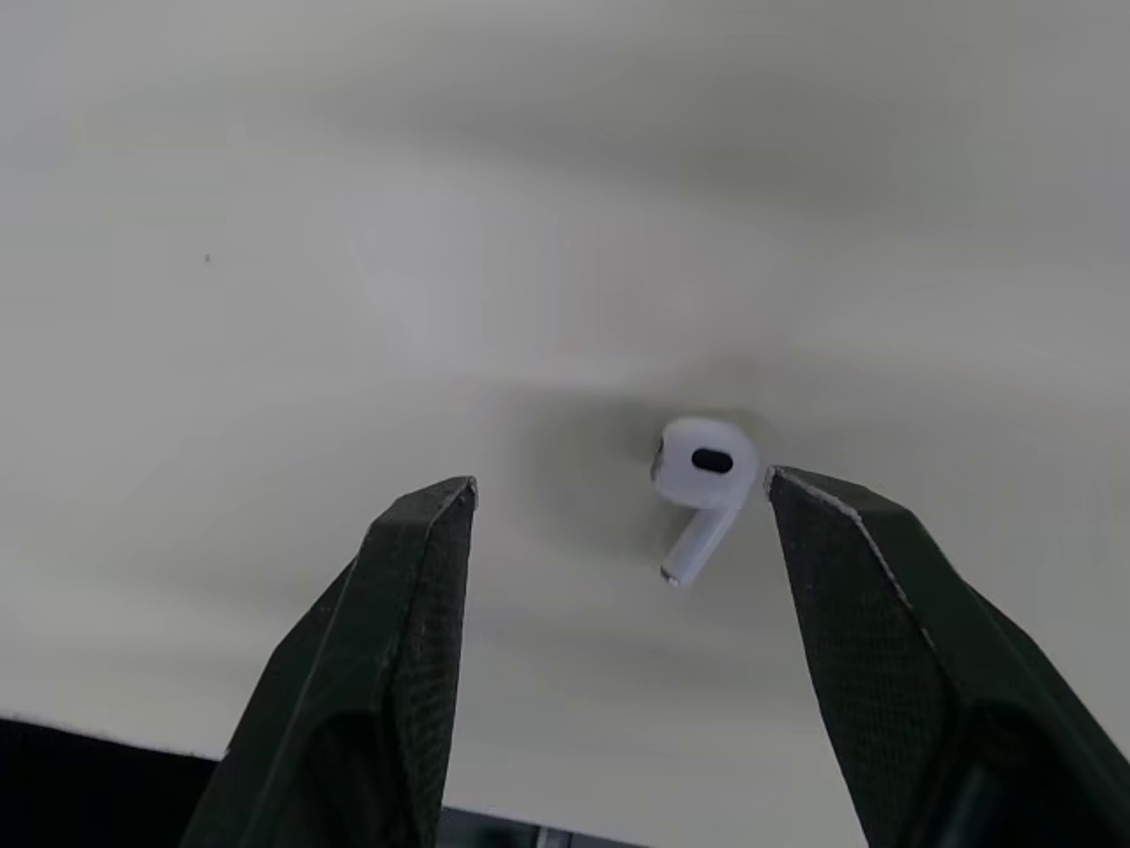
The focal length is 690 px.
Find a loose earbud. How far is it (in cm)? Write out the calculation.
Location: (705, 476)
Endpoints: (673, 583), (719, 421)
Size in pixels = sqrt((719 - 673)**2 + (583 - 421)**2) = 168 px
Physical size ~ 2.8 cm
Distance = focal length * physical size / size in pixels = 690 * 2.8 / 168 = 11.5 cm
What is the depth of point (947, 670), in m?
0.060
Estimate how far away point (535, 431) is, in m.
0.119
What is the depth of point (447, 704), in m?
0.076
